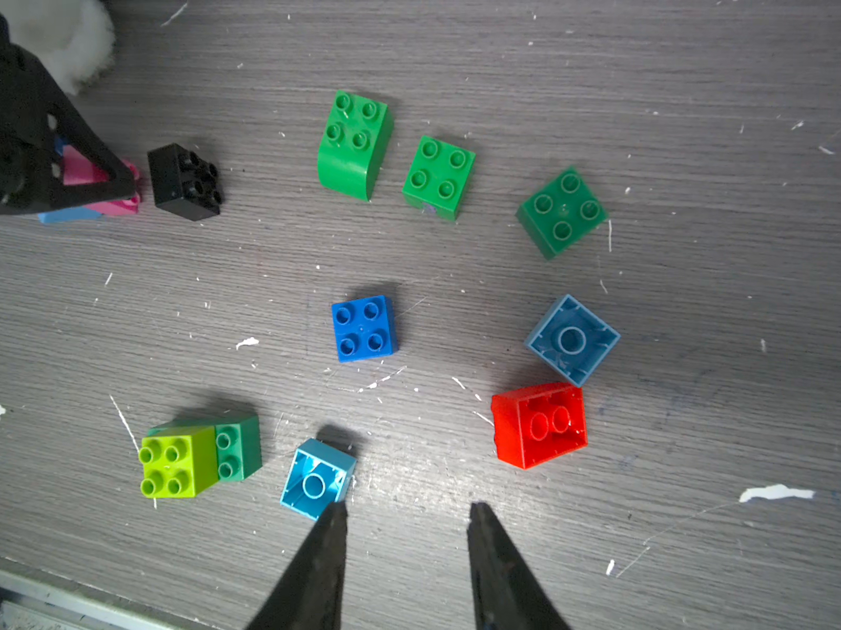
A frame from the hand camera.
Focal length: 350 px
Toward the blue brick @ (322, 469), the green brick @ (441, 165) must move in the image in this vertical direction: down.
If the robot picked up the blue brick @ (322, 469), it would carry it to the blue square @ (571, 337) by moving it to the right in the frame.
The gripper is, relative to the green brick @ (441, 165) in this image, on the left.
